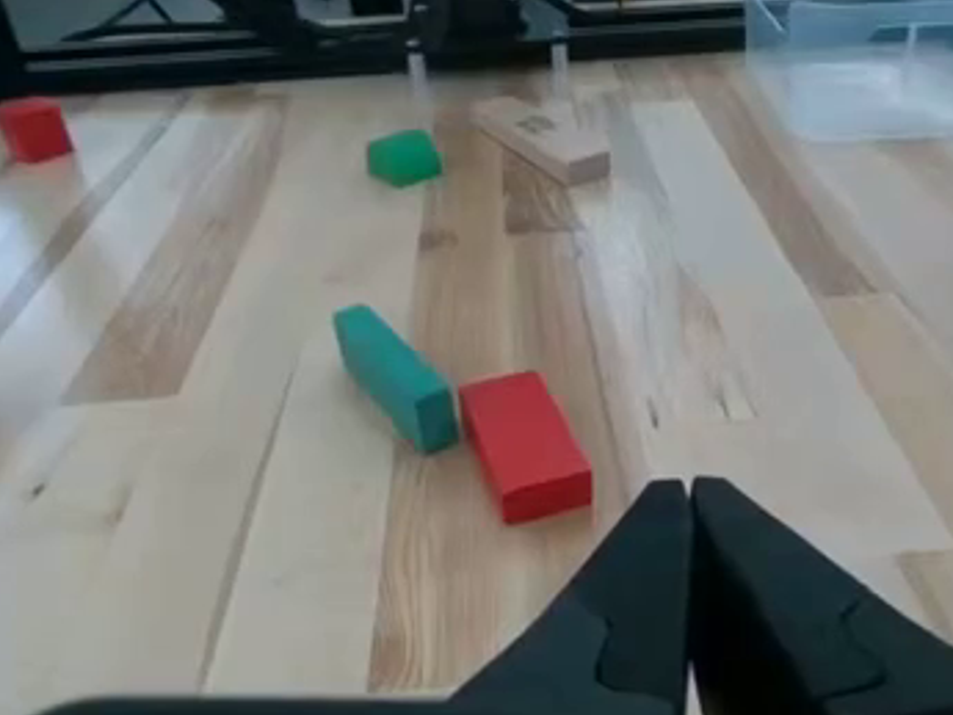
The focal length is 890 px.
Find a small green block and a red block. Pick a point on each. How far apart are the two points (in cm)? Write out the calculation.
Small green block: pixel (404, 164), depth ≈ 50.7 cm
Red block: pixel (515, 420), depth ≈ 30.6 cm
Gap across the image ≈ 15.7 cm
Depth gap = 50.7 - 30.6 = 20.1 cm
Total distance = √(gap across the image² + depth gap²) = √(15.7² + 20.1²) = 25.5 cm
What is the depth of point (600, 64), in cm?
68.3
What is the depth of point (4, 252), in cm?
45.0
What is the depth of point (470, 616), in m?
0.255
